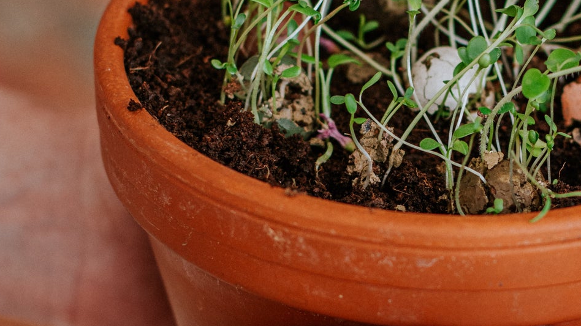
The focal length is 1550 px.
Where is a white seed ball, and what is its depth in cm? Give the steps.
Pixel: (438, 79)
Endpoints: (423, 55), (461, 103)
Apparent size = √((461 − 423)² + (103 − 55)²) = 61 px
Real size ≈ 1.8 cm
Depth = focal length × real size ÷ apparent size = 1550 × 1.8 ÷ 61 = 45.7 cm
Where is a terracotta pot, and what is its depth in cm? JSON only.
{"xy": [421, 254], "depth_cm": 38.8}
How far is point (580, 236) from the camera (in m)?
0.392
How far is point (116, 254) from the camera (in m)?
0.562
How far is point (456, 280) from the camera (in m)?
0.392
